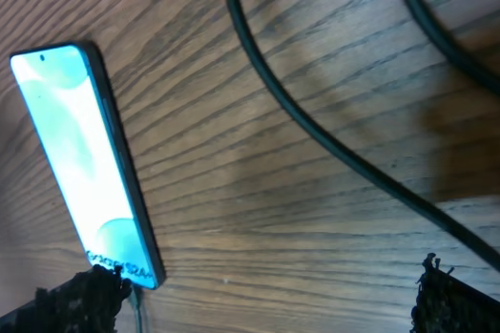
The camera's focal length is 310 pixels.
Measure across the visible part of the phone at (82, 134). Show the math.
Real size ≈ 15.6 cm
Edges: (50, 46), (136, 283)
Size in the image = √((136 − 50)² + (283 − 46)²) = 252 px
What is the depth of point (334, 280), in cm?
14.9
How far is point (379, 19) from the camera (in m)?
0.100
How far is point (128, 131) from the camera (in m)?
0.173
